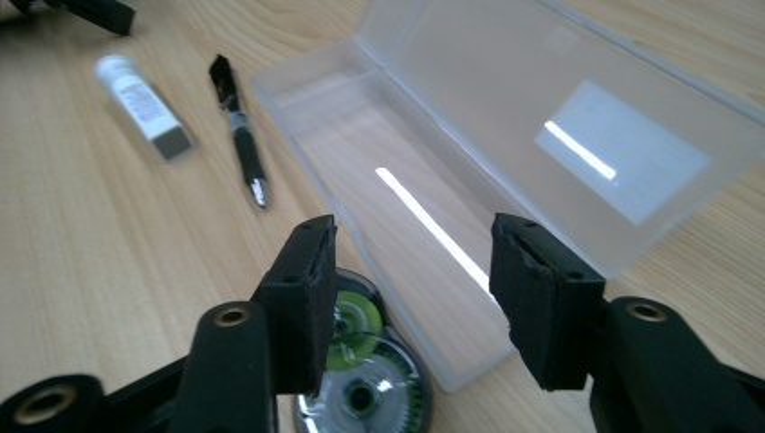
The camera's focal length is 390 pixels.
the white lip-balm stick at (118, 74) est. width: 2.0 centimeters
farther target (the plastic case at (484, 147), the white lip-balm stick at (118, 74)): the white lip-balm stick
